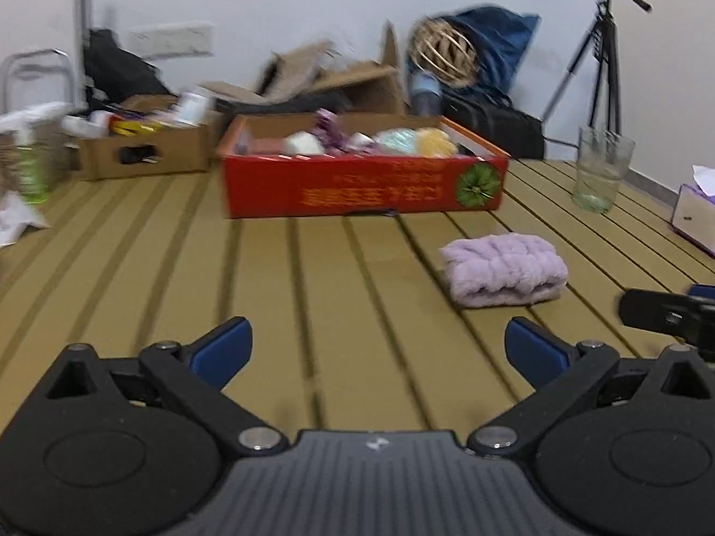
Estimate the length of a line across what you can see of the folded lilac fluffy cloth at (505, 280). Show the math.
Actual size ≈ 5.9 cm
Edges: (502, 234), (508, 306)
Size in pixels = √((508 − 502)² + (306 − 234)²) = 72 px
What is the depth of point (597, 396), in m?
0.08
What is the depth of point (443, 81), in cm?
105.3
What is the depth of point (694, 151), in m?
1.52
